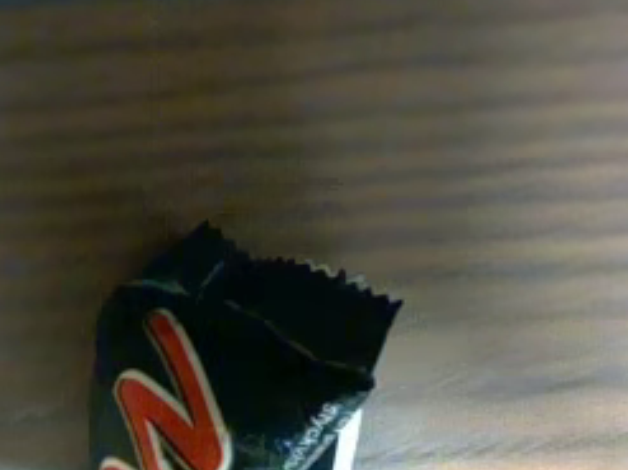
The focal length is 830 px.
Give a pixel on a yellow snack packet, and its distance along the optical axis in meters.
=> not in frame
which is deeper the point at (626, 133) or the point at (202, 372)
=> the point at (626, 133)
